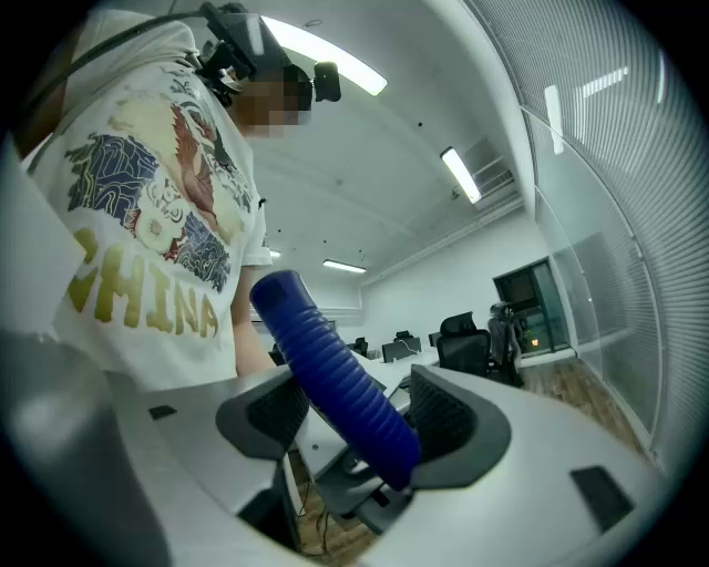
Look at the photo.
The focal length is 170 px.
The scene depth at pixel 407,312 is 14.1 ft.
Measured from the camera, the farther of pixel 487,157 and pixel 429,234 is pixel 429,234.
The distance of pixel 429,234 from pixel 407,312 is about 7.0 ft.
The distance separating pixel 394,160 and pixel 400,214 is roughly 4.1 ft.
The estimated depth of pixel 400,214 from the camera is 11.3 ft.
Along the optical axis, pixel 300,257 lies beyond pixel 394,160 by 6.6 ft.
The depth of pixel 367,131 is 6.3 ft.
